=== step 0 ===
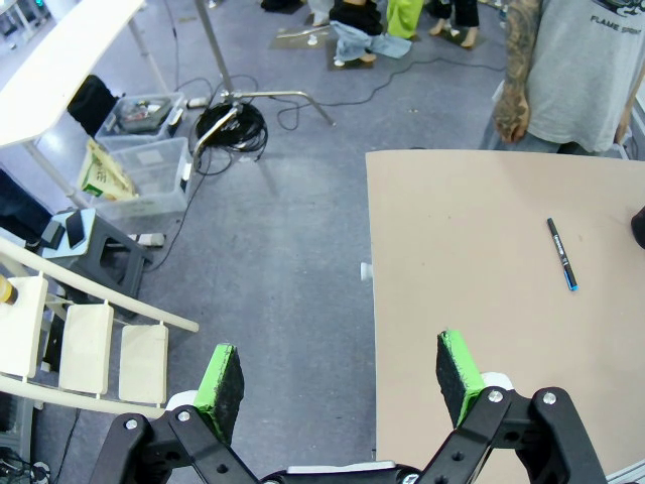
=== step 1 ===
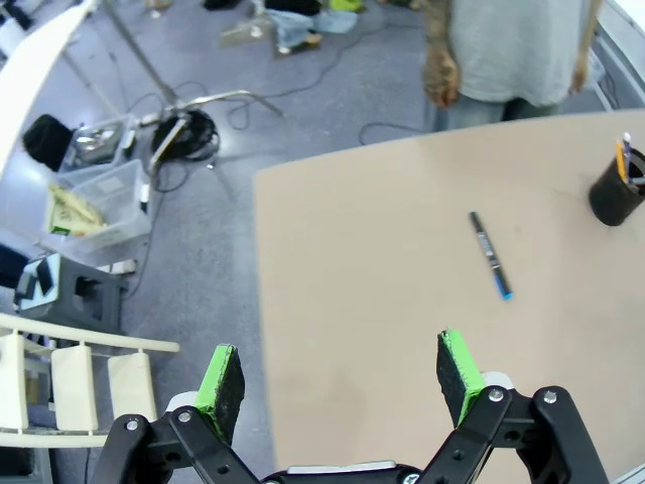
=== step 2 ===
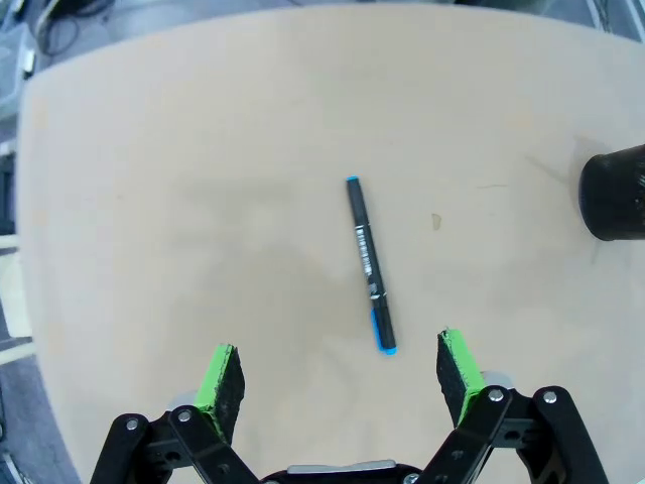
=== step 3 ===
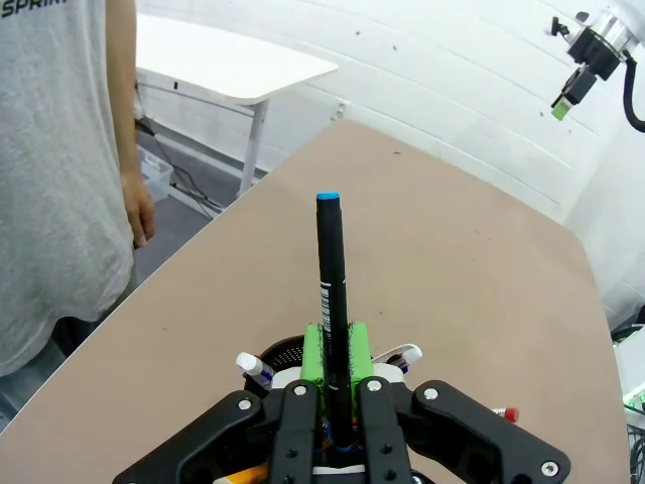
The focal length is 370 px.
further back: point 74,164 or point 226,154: point 226,154
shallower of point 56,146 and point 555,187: point 56,146
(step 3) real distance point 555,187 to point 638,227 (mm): 547
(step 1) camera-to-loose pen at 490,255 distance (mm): 455
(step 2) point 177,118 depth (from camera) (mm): 258
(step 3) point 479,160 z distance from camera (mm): 1575
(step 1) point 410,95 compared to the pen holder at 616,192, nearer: pen holder at 616,192
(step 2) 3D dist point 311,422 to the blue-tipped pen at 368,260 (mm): 137
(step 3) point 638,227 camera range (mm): 1362
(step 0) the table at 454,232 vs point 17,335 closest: table at 454,232
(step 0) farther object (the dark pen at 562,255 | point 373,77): point 373,77
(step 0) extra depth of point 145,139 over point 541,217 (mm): 1223
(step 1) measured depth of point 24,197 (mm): 2037
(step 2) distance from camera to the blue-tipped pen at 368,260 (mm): 255
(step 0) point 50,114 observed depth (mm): 855
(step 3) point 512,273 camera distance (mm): 477
